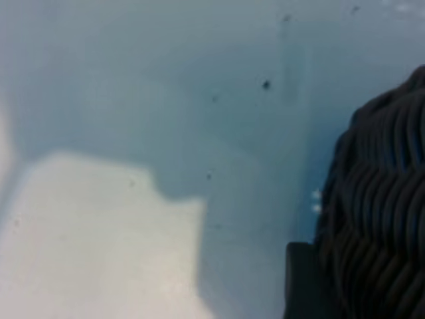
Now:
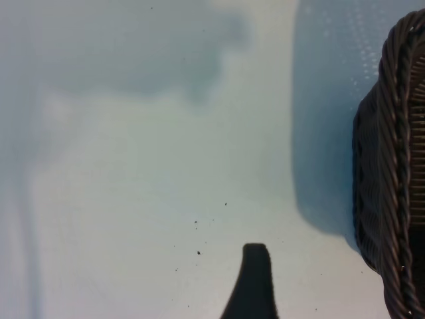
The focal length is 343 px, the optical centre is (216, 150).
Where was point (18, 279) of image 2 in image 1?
out of view
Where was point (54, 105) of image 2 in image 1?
out of view
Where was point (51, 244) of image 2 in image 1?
out of view
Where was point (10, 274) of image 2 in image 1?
out of view
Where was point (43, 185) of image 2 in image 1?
out of view
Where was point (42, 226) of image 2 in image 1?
out of view
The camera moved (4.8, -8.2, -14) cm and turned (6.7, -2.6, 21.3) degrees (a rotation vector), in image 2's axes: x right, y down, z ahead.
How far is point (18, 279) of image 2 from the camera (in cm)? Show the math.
In image 1: out of view, so can't triangulate
Depth: about 20.0 cm
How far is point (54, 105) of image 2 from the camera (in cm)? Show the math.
In image 1: out of view, so can't triangulate
Depth: about 20.7 cm
